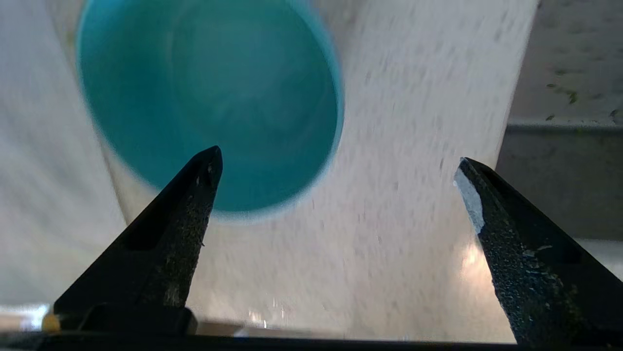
Q: From the camera, how far is the spot at <563, 252>?
A) 39 millimeters B) 20 millimeters C) 10 millimeters D) 76 millimeters
A: D)
Q: Estimate the distance between the camera and the spot at <63, 237>.
A) 248 millimeters B) 114 millimeters C) 168 millimeters
A: A)
Q: Quick one: depth of the spot at <328, 279>?
A) 1860 millimeters B) 479 millimeters C) 243 millimeters D) 944 millimeters
A: C)
